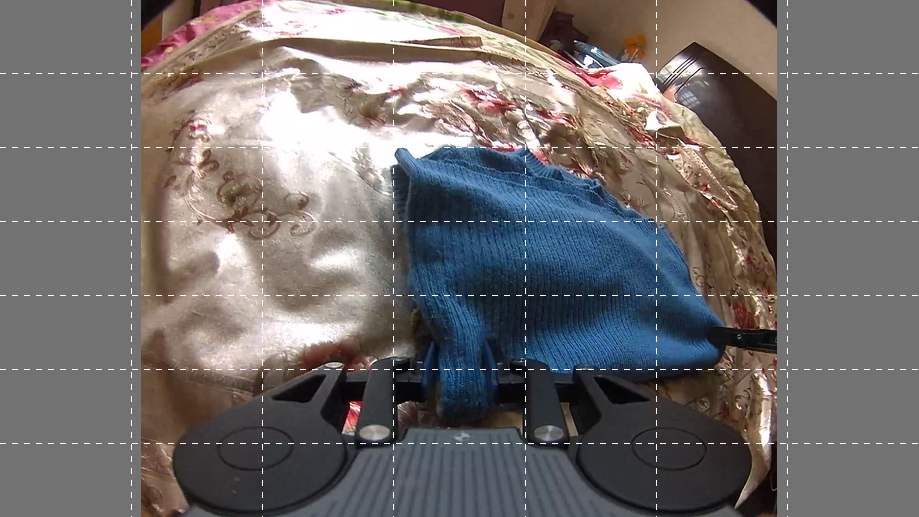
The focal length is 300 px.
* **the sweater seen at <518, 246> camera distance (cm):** 19
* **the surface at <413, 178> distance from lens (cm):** 20
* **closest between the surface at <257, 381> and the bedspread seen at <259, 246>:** surface at <257, 381>
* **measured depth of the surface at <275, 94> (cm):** 23
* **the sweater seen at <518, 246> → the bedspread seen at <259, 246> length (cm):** 17
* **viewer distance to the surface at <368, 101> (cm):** 28
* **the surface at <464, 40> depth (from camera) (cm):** 59
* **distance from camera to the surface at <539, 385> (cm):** 8
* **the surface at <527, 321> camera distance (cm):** 17
